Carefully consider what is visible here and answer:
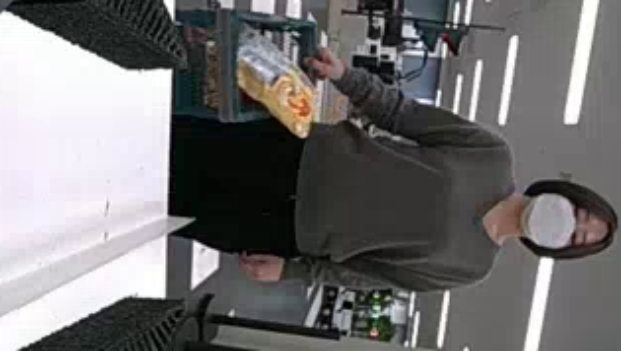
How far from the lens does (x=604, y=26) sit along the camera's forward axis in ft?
10.903

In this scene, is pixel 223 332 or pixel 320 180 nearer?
pixel 320 180

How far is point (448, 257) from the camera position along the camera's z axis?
1.071 metres

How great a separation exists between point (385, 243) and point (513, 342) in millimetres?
4333

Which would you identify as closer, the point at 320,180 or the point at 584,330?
the point at 320,180

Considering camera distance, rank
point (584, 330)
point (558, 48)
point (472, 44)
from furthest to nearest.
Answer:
point (472, 44), point (558, 48), point (584, 330)

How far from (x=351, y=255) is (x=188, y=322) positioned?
5.710 feet

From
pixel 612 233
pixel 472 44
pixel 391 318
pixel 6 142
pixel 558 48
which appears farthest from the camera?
pixel 391 318

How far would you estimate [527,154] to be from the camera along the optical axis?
15.779ft

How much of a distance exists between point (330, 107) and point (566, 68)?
3666 millimetres

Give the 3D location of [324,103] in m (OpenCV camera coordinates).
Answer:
(0.220, -1.092, 6.523)

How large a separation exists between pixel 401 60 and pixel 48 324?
10857 millimetres

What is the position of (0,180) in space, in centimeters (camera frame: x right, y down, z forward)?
(-25.9, 0.4, 37.6)

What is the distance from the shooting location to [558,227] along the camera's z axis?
1017 millimetres

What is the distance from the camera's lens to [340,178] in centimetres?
107.7

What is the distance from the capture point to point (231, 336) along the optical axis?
3061 mm

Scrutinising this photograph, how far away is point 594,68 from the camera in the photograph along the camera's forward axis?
3.412 metres

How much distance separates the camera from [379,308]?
1055.5 cm

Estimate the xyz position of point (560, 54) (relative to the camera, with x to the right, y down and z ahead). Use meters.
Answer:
(2.533, -1.231, 4.152)

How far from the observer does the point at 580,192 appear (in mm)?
1052

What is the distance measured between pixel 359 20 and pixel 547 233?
593.5 centimetres

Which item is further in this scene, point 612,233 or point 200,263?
point 200,263

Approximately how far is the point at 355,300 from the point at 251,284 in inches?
277.62
